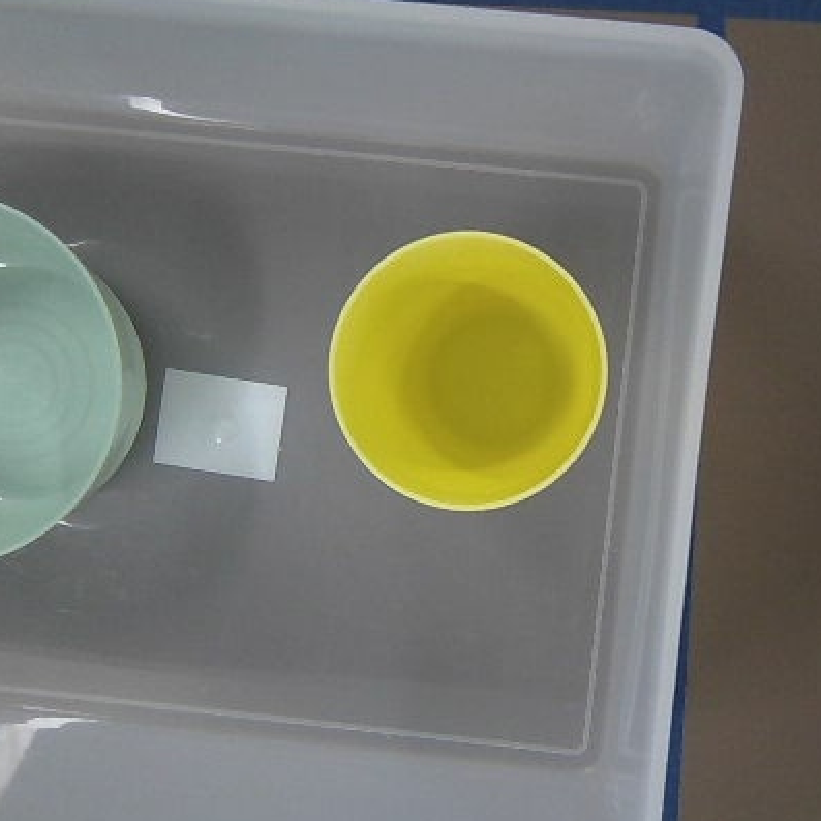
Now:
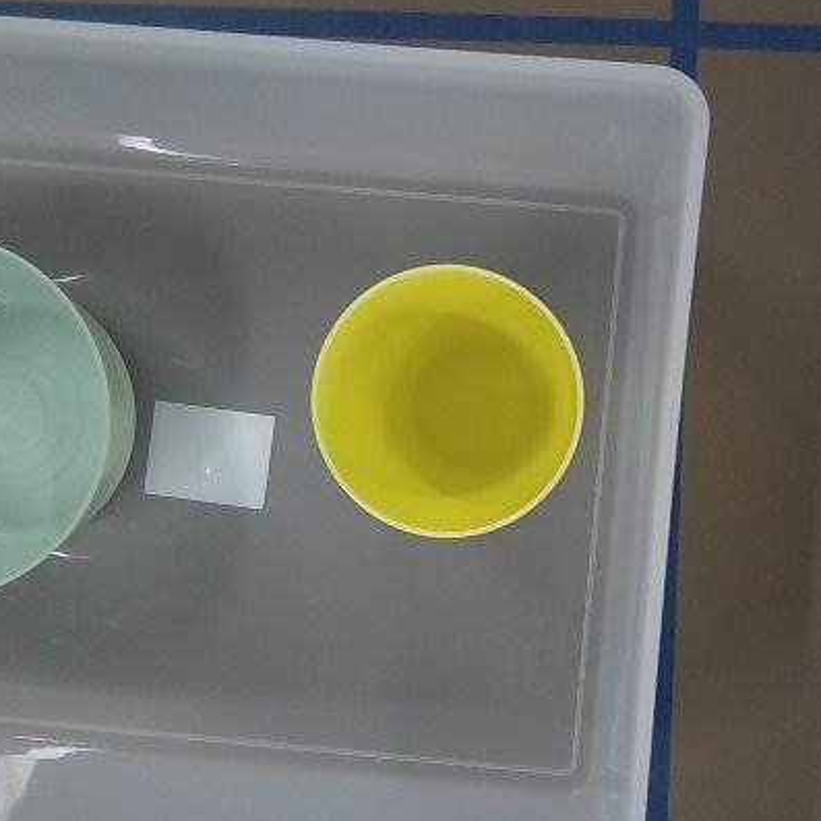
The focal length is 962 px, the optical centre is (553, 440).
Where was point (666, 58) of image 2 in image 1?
[696, 24]
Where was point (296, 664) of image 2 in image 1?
[305, 639]
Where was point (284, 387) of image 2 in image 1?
[297, 358]
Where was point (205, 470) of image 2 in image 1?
[216, 440]
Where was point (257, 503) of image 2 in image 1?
[268, 474]
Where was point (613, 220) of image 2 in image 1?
[635, 191]
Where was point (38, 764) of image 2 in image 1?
[38, 733]
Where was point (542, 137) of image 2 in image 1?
[568, 103]
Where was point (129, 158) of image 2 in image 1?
[141, 120]
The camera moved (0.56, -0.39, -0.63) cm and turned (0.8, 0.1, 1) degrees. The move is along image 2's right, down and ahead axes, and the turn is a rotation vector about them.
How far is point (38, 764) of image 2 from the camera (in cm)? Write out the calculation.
Match in image 1: (38, 733)
Lens distortion: small
Corrected for the turn = (38, 733) rotated by (-0.8, -0.1, -1) degrees = (39, 757)
Shift in y = 757 - 764 = -7 px, too small to triangulate
Estimated depth ≈ 34.8 cm
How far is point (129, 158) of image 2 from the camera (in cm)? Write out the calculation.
Match in image 1: (141, 120)
Lens distortion: small
Corrected for the turn = (141, 120) rotated by (-0.8, -0.1, -1) degrees = (135, 142)
Shift in y = 142 - 158 = -16 px
Pixels from centre = 142 - 440 = -298 px
Depth = (focal length × move down - pixels from centre × move ahead) / shift = (962 × (-0.39) - (-298) × (-0.63)) / (-16) = (-375.18 - 187.74) / (-16) = -562.92 / (-16) = 35.2 cm
